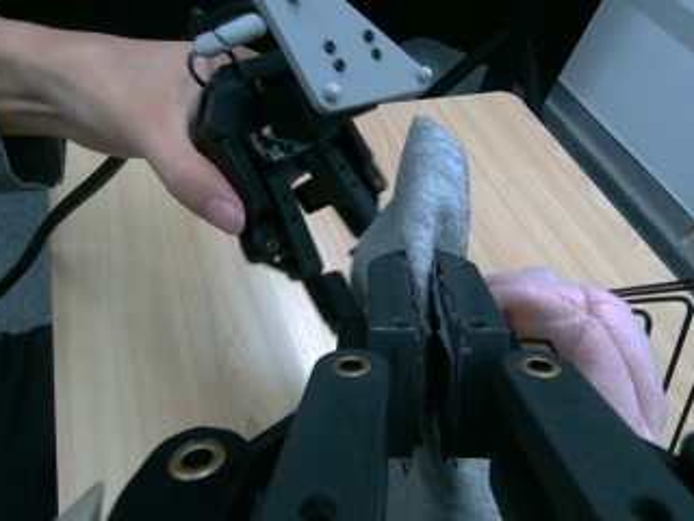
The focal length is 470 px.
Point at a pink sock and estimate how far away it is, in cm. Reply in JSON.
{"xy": [582, 335], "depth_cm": 22.2}
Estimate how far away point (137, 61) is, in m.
0.209
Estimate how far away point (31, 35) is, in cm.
21.4
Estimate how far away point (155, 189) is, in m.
0.475
